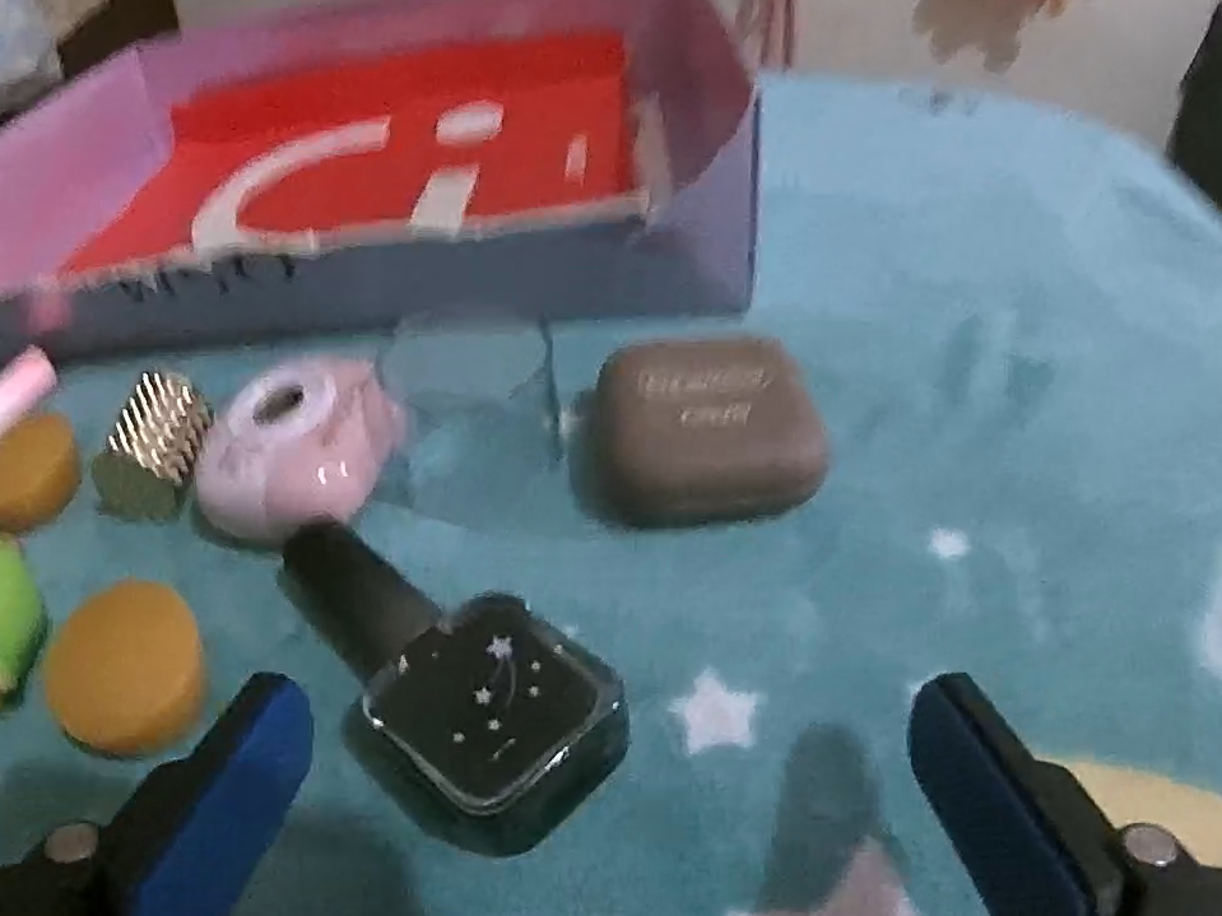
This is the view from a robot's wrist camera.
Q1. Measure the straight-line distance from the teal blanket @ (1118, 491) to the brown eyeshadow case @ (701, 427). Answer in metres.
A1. 0.109 metres

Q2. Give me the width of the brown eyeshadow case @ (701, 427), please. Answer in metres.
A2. 0.049 metres

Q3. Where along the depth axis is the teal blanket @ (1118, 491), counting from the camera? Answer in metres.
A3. 0.166 metres

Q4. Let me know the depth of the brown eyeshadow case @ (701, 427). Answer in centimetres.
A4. 16.4 centimetres

